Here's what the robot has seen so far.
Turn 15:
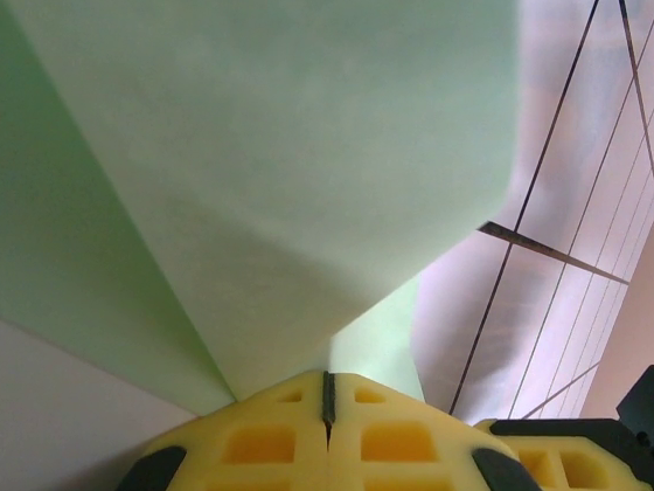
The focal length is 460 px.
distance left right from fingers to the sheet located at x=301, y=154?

left by 4 mm

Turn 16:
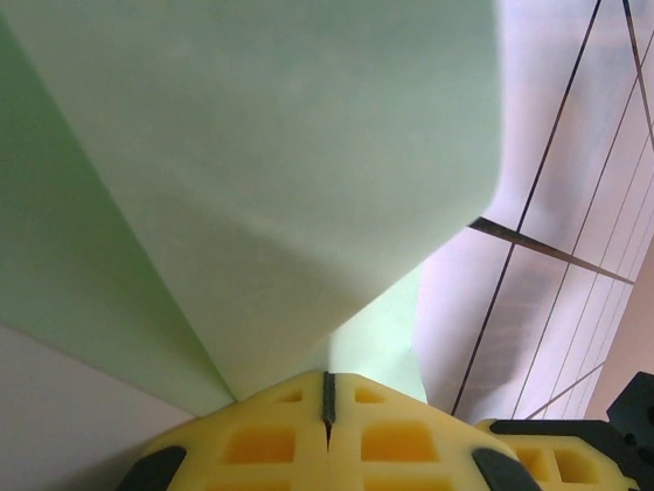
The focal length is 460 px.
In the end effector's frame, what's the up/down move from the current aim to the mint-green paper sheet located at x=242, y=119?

up by 58 mm

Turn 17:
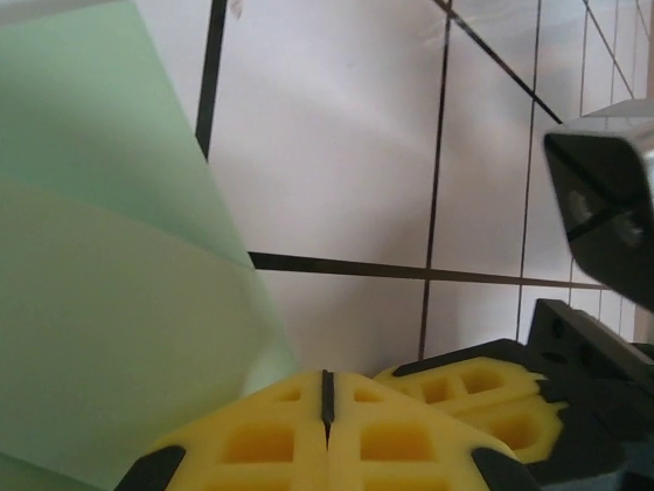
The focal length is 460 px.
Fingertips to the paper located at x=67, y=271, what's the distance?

54 mm

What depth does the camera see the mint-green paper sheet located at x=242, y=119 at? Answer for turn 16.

62 mm

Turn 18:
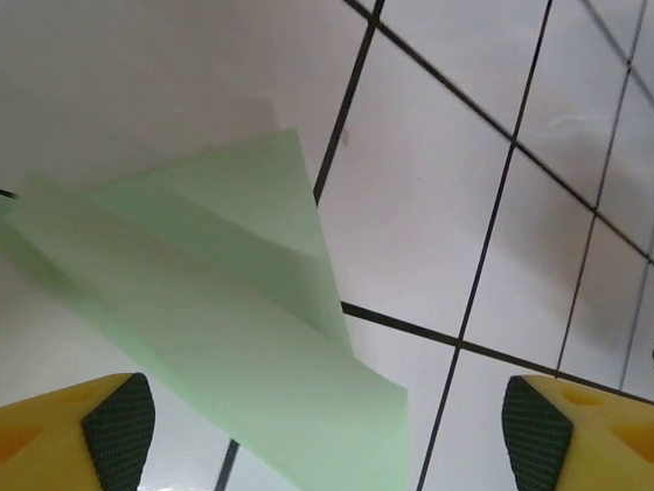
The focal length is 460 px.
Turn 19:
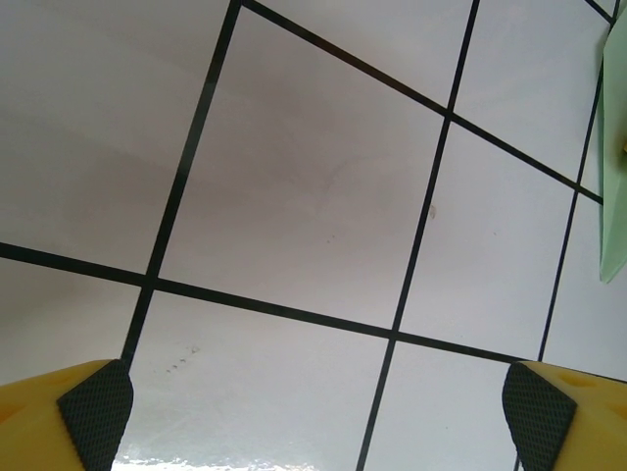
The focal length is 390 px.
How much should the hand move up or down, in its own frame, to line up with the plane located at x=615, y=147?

up by 19 mm

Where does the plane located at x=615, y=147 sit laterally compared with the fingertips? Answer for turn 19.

right by 178 mm

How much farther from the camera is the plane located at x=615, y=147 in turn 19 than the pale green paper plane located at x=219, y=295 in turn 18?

90 mm

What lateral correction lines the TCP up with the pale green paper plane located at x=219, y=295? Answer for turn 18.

left by 32 mm

